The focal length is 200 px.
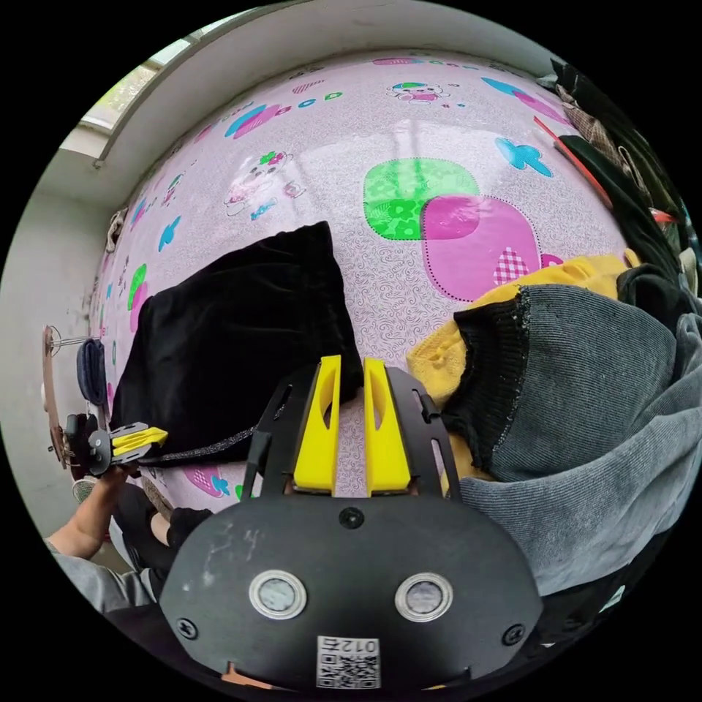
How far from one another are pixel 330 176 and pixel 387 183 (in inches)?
4.61

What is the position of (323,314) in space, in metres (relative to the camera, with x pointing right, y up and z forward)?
(-0.044, 0.069, 0.300)

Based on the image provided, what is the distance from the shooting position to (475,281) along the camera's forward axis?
0.25 metres

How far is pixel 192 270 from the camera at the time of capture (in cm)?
39.2

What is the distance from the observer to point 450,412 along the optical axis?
0.24 metres

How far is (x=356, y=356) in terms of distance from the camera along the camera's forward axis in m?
0.28

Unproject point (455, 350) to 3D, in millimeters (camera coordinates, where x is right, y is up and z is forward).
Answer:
(124, 11, 230)

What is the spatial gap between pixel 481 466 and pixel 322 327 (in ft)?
0.89

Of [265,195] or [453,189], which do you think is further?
[265,195]

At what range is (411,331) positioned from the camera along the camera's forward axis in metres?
0.27

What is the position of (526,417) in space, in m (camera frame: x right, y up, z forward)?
(0.162, -0.053, 0.148)

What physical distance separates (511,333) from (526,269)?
0.530 ft

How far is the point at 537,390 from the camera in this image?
0.14 meters

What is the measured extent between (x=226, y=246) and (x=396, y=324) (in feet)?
1.31

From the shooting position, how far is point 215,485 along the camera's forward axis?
38.5 cm

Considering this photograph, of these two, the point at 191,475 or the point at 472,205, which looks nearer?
the point at 472,205

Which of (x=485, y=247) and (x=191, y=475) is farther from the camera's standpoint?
(x=191, y=475)

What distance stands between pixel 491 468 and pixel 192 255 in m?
0.71

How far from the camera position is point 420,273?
267 millimetres

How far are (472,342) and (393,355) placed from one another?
10.7 cm

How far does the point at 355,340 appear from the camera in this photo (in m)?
0.29
